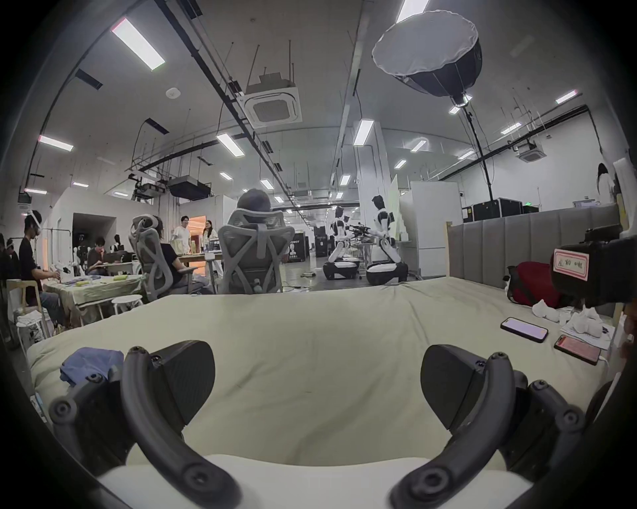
Looking at this photo, what's the depth of point <273, 107>? Tell me briefly.
=> 2.61 m, roughly.
Assess if point <464, 302> is at a larger distance from the camera than point <364, 211>. Write 1 for yes and 0 for no.
=> 0
Please report the distance between the lens and point <355, 296>. Tell me briefly.
=> Maybe 0.93 m.
Is point <462, 178> at a shallower depth than point <417, 106>? Write 1 for yes and 0 for no.
=> 0
How far is point <265, 265> from me, looking through this camera? Tell me briefly.
=> Maybe 1.29 m.
What's the 3D distance point <464, 302> to point <273, 107>? Tell me briefly.
=> About 3.72 m, straight-line.
